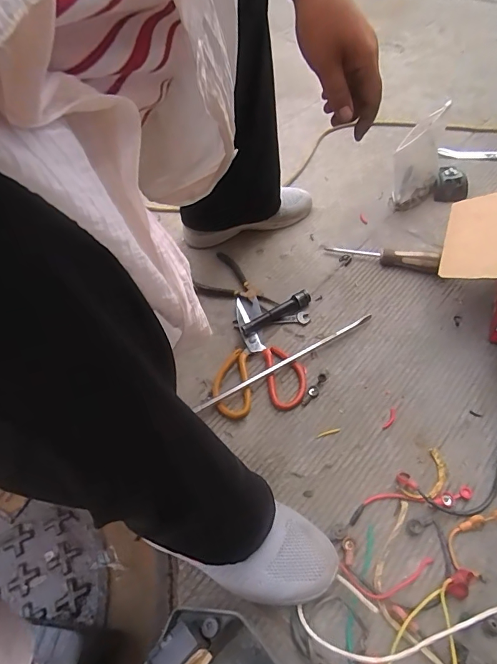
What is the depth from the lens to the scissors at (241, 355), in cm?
64.5
